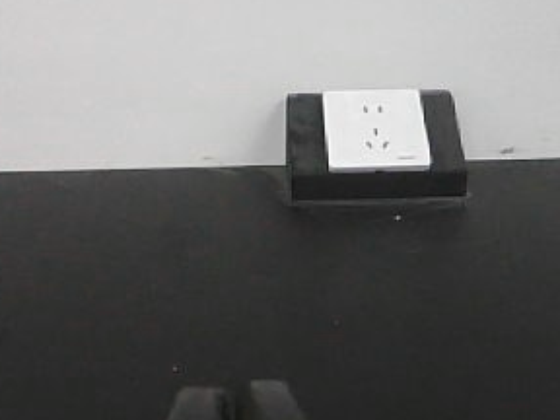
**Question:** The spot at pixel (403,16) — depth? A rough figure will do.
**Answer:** 835mm.

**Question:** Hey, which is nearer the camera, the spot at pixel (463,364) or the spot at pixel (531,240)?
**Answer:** The spot at pixel (463,364).

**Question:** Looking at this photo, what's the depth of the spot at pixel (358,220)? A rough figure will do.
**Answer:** 765mm.

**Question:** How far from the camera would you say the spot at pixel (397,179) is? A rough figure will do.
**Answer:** 793mm.

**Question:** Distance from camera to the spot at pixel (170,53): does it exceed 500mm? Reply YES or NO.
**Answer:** YES.

